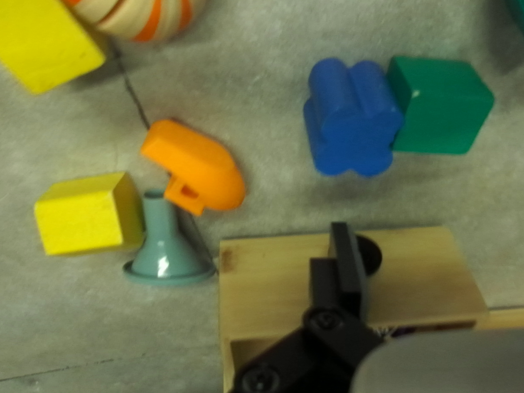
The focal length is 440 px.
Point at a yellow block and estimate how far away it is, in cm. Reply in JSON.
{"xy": [90, 213], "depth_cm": 21.8}
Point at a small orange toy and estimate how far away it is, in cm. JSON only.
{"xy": [196, 167], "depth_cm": 21.1}
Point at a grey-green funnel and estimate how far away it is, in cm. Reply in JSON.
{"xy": [165, 249], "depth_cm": 24.8}
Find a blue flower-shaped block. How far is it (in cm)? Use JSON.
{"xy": [351, 116], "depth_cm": 18.3}
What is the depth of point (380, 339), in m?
0.098
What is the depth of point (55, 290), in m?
0.312
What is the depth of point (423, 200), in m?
0.286
